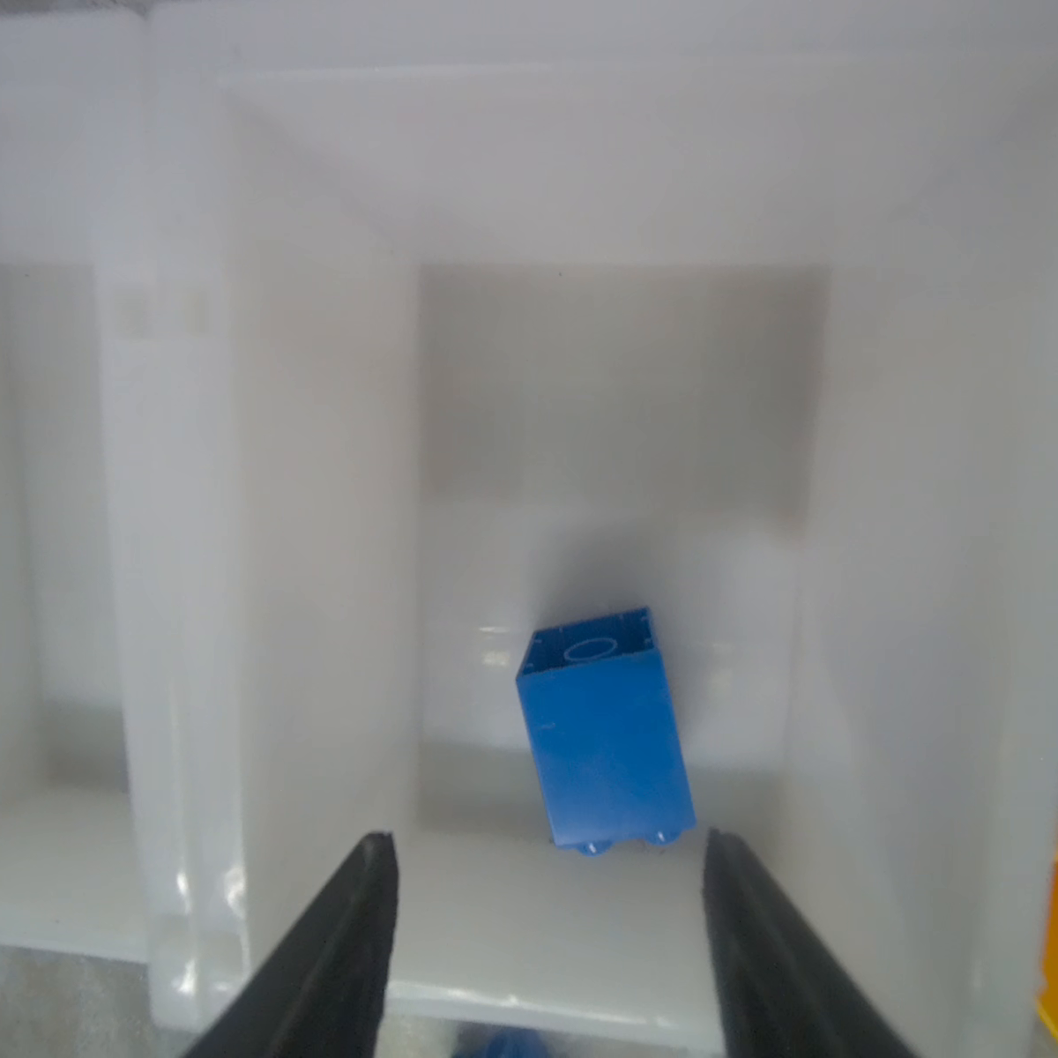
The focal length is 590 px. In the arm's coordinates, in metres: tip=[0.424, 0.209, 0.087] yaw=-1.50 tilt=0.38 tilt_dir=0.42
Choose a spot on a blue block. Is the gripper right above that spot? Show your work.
Blue block: at (591, 677)
Going straight down, the gripper lands at: (567, 761)
Offset right in the image: about 0.004 m
Offset up in the image: about 0.019 m
Image right, in the arm's axes = (cos(yaw), sin(yaw)) = (cos(-1.50), sin(-1.50)) = (0.071, -0.997)
Image up, in the arm's axes = (-sin(yaw), cos(yaw)) = (0.997, 0.071)
Move = offset right * image right + offset up * image up = 0.004 * (0.071, -0.997) + 0.019 * (0.997, 0.071) = (0.019, -0.003) m
Goal = tip + move = (0.424, 0.209) + (0.019, -0.003) = (0.443, 0.206) m
Distance to move = sqrt(0.019^2 + (-0.003)^2) = 0.019 m
Lined up (within 0.02 m)? 0.019 < 0.02, so yes
